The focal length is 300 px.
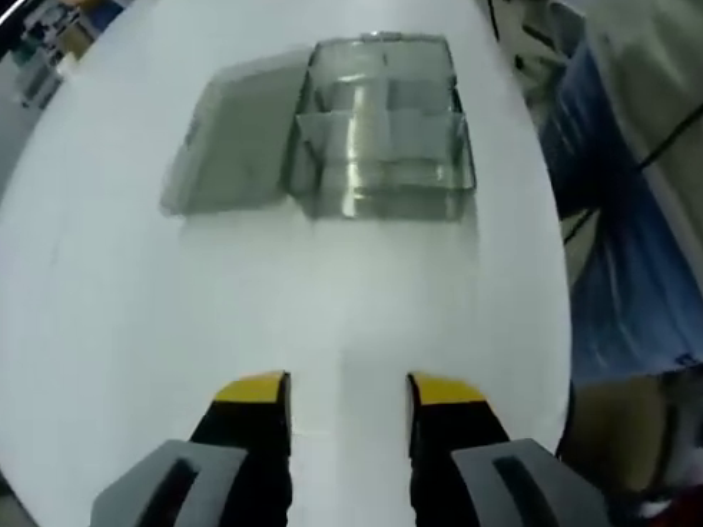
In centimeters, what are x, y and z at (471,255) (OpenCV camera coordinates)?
(8.3, -0.5, 19.9)

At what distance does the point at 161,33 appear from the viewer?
0.398 metres

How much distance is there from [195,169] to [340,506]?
29.2cm

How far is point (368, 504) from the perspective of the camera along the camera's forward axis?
0.160 m

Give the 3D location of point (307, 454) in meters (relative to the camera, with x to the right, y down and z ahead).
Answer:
(-0.029, 0.131, 0.176)

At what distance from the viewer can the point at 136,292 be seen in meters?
0.229

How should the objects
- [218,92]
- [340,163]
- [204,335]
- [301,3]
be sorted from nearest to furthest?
1. [204,335]
2. [340,163]
3. [218,92]
4. [301,3]

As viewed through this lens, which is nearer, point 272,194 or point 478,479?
point 478,479

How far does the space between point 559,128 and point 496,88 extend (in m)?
0.179

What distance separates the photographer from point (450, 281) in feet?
0.645

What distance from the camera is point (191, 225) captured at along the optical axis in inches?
9.39

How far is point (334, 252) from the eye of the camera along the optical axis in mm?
213

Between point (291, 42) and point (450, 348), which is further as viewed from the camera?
point (291, 42)

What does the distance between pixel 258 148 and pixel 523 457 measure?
0.248 meters

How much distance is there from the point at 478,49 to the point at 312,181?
0.247 metres

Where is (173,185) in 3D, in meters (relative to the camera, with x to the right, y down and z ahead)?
(-0.151, -0.065, 0.222)

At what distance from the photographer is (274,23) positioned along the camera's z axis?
31.8cm

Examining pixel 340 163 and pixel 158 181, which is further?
pixel 158 181

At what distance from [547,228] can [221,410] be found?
231mm

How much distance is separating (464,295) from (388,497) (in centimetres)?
14.9

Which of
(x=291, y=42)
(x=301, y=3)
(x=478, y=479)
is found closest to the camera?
(x=478, y=479)

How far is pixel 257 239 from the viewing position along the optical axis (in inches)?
8.85

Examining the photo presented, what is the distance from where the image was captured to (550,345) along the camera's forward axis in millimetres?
173
